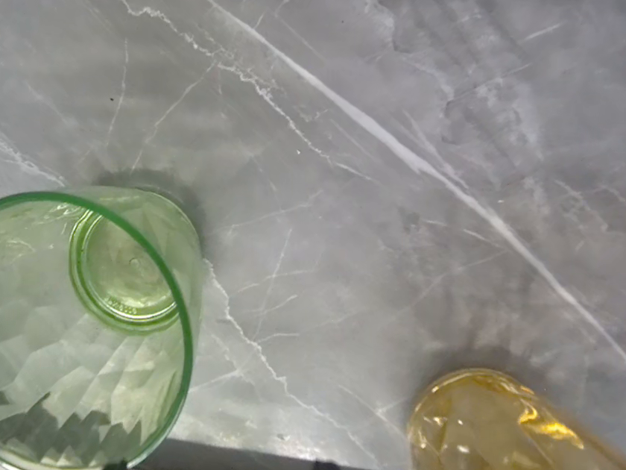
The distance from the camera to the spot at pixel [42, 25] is 20 cm.
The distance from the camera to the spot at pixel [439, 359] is 24 cm.
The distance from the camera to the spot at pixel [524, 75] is 22 cm.
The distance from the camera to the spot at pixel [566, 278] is 24 cm.
